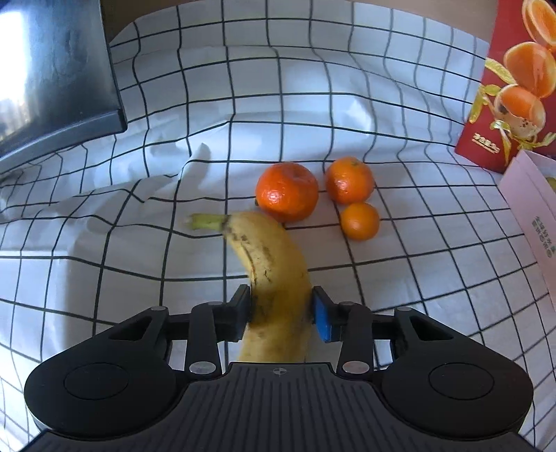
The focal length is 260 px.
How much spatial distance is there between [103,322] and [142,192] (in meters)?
0.12

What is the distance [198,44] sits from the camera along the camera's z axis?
216 mm

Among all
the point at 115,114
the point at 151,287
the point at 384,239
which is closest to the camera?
the point at 115,114

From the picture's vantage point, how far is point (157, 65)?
0.650 ft

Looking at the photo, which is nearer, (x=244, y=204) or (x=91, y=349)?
(x=91, y=349)

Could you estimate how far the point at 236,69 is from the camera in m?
0.21

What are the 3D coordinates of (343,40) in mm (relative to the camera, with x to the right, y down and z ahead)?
(73, -213, 230)

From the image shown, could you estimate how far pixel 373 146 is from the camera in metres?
0.24

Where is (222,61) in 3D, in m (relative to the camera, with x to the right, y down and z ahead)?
(-0.053, -0.157, 0.204)

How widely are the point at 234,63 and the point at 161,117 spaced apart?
0.294 ft

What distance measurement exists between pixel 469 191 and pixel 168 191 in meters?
0.32

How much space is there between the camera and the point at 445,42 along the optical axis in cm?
21.4

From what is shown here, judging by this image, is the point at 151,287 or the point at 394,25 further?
the point at 394,25

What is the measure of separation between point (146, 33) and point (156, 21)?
0.059 ft

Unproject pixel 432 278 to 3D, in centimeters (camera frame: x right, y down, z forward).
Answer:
(12.1, 3.9, 17.5)

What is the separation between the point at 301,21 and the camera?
0.21 metres

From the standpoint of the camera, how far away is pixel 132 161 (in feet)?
0.74

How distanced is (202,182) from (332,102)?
0.14 metres

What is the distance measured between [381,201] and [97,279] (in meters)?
0.24

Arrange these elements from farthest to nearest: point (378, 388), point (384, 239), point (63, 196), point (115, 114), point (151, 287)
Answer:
point (63, 196), point (384, 239), point (151, 287), point (115, 114), point (378, 388)

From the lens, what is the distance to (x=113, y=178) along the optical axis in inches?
8.95

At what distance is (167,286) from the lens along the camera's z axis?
17.3 cm

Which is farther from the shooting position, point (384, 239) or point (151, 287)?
point (384, 239)
